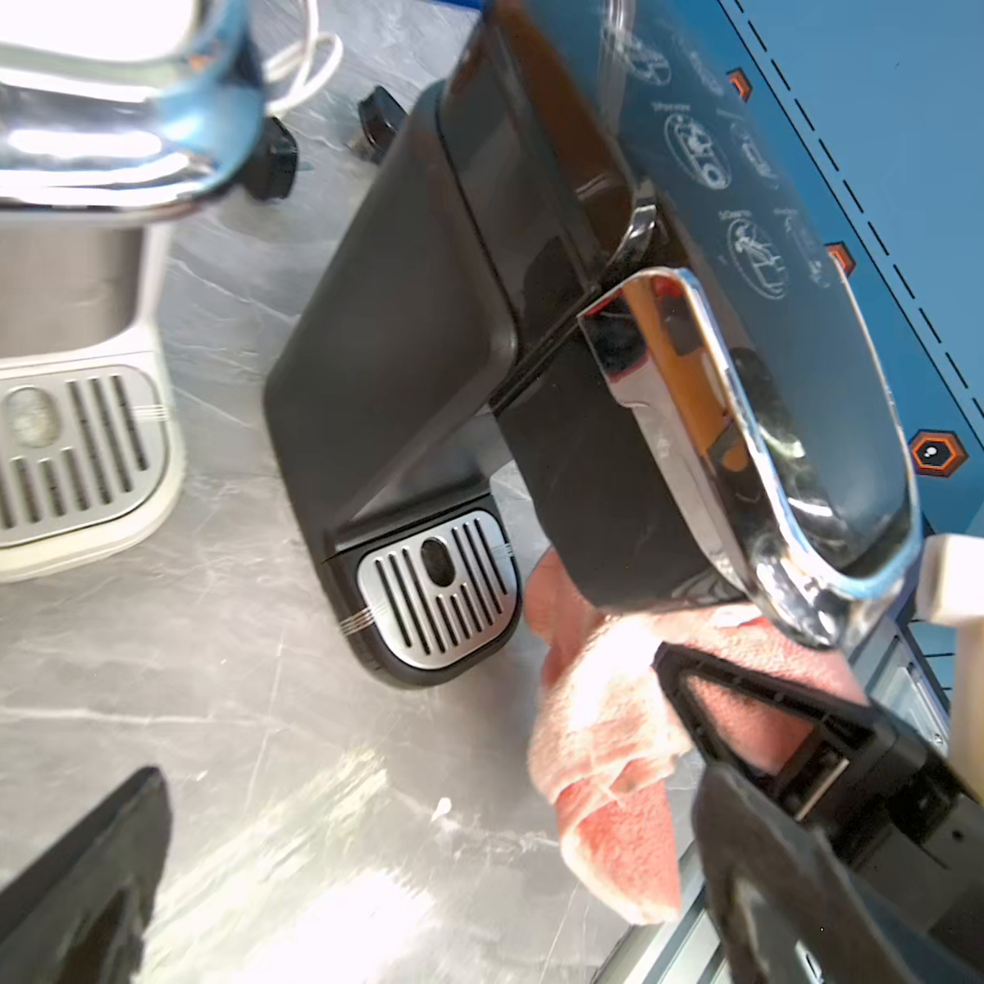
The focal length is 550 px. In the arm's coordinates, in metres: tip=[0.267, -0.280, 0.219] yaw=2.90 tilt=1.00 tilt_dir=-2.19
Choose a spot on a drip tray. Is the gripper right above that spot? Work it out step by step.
Drip tray: at (438, 589)
Spot straight below the gripper: (221, 768)
Error right in the picture ≈ 0.102 m
Error up in the picture ≈ 0.086 m
Picture right, in the arm's axes = (cos(yaw), sin(yaw)) = (cos(2.90), sin(2.90)) = (-0.971, 0.239)
Picture up, in the arm's axes = (-sin(yaw), cos(yaw)) = (-0.239, -0.971)
Move = error right × picture right + error up × picture up = 0.102 × (-0.971, 0.239) + 0.086 × (-0.239, -0.971) = (-0.120, -0.059) m
Target = tip + move = (0.267, -0.280) + (-0.120, -0.059) = (0.147, -0.339) m
Distance to move = √((-0.120)² + (-0.059)²) = 0.134 m
Lined up (within 0.02 m)? 0.134 ≥ 0.02, so no
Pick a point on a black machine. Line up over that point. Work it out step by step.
Black machine: at (435, 297)
Spot straight below the gripper: (221, 768)
Error right in the picture ≈ 0.020 m
Error up in the picture ≈ 0.141 m
Picture right, in the arm's axes = (cos(yaw), sin(yaw)) = (cos(2.90), sin(2.90)) = (-0.971, 0.239)
Picture up, in the arm's axes = (-sin(yaw), cos(yaw)) = (-0.239, -0.971)
Move = error right × picture right + error up × picture up = 0.020 × (-0.971, 0.239) + 0.141 × (-0.239, -0.971) = (-0.053, -0.132) m
Target = tip + move = (0.267, -0.280) + (-0.053, -0.132) = (0.214, -0.412) m
Distance to move = √((-0.053)² + (-0.132)²) = 0.142 m
Lined up to begin with (within 0.02 m)? 0.142 ≥ 0.02, so no
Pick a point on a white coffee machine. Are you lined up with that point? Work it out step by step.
White coffee machine: at (8, 462)
Spot straight below the gripper: (221, 768)
Error right in the picture ≈ -0.108 m
Error up in the picture ≈ 0.112 m
Picture right, in the arm's axes = (cos(yaw), sin(yaw)) = (cos(2.90), sin(2.90)) = (-0.971, 0.239)
Picture up, in the arm's axes = (-sin(yaw), cos(yaw)) = (-0.239, -0.971)
Move = error right × picture right + error up × picture up = -0.108 × (-0.971, 0.239) + 0.112 × (-0.239, -0.971) = (0.078, -0.135) m
Target = tip + move = (0.267, -0.280) + (0.078, -0.135) = (0.345, -0.415) m
Distance to move = √(0.078² + (-0.135)²) = 0.156 m
Lined up (within 0.02 m)? 0.156 ≥ 0.02, so no
